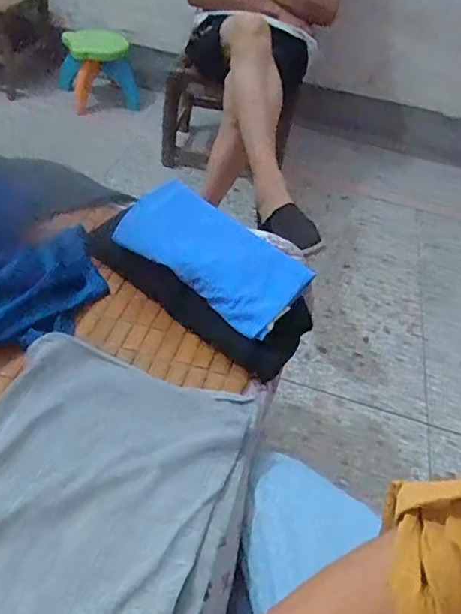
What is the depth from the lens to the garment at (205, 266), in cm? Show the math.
Edge pixels: (137, 200), (288, 310)
Actual size parallel to the image plane ~ 23.6 cm
Size in the image = sqrt((288 - 137)**2 + (310 - 200)**2) = 187 px
Focal length ~ 530 px
Depth = focal length * actual size / size in the image = 530 * 23.6 / 187 = 66.9 cm
